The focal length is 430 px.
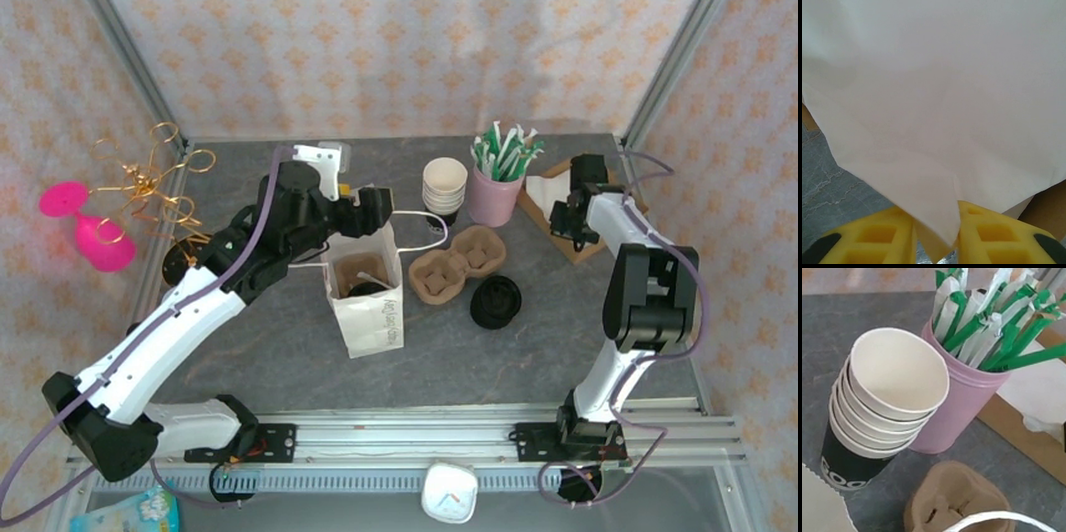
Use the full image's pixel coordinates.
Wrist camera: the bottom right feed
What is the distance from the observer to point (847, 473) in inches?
16.78

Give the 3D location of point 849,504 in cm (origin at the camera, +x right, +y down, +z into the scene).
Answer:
(-9.0, 11.2, 45.7)

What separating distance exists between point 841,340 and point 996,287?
0.822 feet

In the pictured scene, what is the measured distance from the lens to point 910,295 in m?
0.723

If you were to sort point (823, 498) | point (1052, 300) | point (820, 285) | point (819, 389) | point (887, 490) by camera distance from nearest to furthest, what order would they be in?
point (823, 498) < point (1052, 300) < point (887, 490) < point (819, 389) < point (820, 285)

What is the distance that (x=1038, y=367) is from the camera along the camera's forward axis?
69.7 cm

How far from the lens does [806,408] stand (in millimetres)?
507

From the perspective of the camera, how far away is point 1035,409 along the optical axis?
63.0 cm

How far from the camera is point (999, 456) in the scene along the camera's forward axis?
586mm

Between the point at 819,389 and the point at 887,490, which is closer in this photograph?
the point at 887,490

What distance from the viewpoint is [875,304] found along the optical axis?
67.3 cm

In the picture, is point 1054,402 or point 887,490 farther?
point 1054,402

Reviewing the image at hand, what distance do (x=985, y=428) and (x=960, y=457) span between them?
71mm

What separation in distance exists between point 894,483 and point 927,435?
0.067m

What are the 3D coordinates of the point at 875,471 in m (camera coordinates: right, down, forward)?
(-0.058, 0.070, 0.426)

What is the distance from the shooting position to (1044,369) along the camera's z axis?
2.298ft

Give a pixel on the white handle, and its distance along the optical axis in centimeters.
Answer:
(991, 516), 21.6 centimeters

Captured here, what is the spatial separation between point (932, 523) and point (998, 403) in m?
0.192
